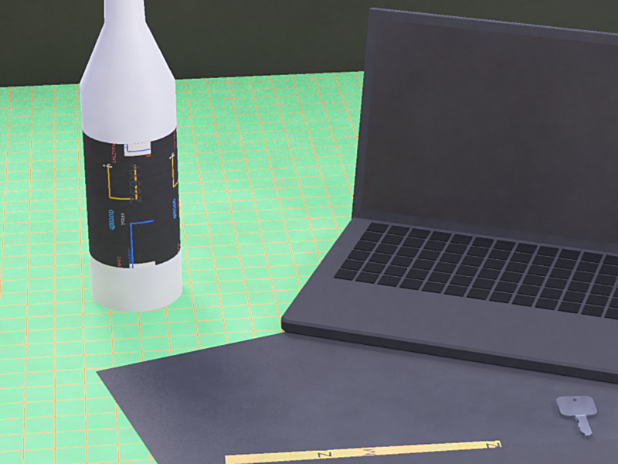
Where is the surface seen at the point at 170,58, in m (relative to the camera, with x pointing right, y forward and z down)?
(-0.146, 2.092, -0.182)

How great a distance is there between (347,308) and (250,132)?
0.404 m

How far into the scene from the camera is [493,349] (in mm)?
1551

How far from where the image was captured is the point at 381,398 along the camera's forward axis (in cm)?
150.8

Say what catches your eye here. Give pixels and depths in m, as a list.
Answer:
- key (578, 411): 1.483 m

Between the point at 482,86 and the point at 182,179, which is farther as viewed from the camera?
the point at 182,179

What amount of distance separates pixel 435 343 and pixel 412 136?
247mm

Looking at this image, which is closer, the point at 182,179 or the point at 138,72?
the point at 138,72

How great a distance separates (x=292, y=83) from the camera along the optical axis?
209.2 cm

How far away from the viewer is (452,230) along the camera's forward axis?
5.717ft

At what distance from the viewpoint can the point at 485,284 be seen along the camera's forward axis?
164.9 centimetres

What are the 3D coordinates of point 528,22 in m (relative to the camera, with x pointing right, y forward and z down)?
(0.234, 2.121, -0.223)

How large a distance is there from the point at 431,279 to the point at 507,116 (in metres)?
0.164

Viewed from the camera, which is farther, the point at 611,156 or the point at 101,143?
the point at 611,156

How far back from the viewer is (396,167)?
1.748 metres

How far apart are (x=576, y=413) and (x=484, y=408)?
2.70 inches

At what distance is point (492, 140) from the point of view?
5.637ft

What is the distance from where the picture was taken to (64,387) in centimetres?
152.5
